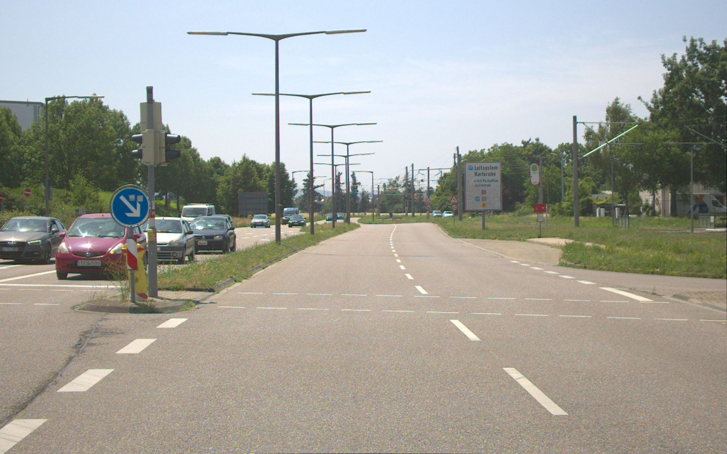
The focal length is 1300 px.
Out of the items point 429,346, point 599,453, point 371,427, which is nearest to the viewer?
point 599,453

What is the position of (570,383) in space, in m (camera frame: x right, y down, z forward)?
(1.89, 1.44, 11.74)

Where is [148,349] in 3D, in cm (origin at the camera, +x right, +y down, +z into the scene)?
(-234, 139, 1433)

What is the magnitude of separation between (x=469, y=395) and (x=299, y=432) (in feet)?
7.35

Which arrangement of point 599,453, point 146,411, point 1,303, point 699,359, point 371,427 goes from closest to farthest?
point 599,453 → point 371,427 → point 146,411 → point 699,359 → point 1,303

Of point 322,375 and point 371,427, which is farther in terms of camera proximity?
point 322,375

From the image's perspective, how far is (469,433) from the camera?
9.08 metres

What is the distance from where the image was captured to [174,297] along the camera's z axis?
20867 millimetres

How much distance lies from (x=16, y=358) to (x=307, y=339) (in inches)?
142

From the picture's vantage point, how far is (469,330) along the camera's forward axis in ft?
55.5

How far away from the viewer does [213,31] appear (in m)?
53.6

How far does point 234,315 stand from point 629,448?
11.3m

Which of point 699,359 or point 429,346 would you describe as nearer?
point 699,359

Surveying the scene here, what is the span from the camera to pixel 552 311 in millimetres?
20646

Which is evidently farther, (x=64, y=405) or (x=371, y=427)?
(x=64, y=405)

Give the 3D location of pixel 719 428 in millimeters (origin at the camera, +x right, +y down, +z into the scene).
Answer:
(2579, 1470, 9333)

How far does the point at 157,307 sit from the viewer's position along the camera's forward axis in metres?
20.0

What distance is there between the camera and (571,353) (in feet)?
46.4

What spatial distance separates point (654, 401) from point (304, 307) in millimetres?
10770

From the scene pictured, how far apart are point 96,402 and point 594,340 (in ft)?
24.3

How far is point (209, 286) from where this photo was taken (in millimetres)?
25175

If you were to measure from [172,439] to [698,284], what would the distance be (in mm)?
21736

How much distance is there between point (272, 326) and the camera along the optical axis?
17.1 meters
